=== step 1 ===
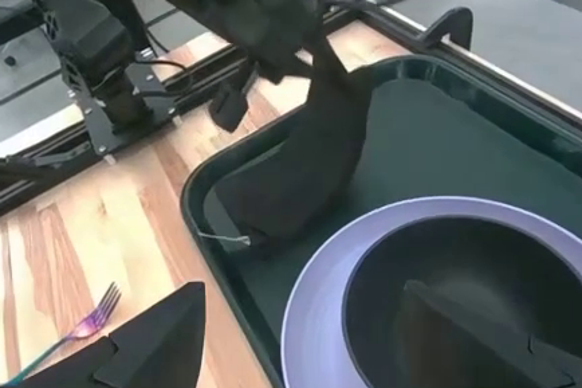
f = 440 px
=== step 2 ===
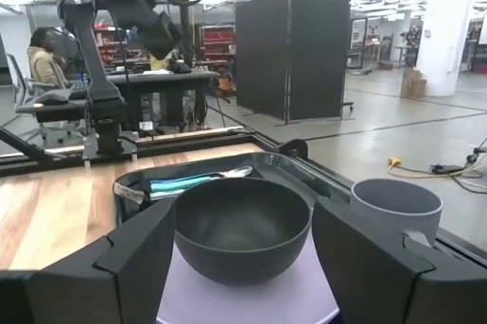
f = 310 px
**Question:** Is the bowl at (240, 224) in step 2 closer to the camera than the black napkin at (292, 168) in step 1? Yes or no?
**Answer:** Yes

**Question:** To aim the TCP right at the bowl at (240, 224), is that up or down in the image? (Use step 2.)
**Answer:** Down

